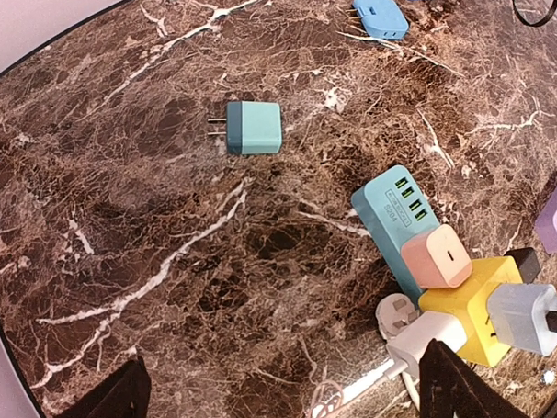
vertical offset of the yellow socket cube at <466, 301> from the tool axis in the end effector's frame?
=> 1.3 inches down
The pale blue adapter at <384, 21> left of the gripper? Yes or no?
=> no
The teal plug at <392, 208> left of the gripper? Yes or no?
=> no
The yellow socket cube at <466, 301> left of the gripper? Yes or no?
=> no
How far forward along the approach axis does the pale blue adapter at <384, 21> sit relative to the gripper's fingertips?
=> 11.8 inches
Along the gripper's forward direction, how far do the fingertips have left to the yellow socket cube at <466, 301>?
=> 2.6 inches
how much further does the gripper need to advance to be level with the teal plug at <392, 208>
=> 6.1 inches
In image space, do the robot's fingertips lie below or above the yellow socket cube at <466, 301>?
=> below
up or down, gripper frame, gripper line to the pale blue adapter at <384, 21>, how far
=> 6.5 inches up
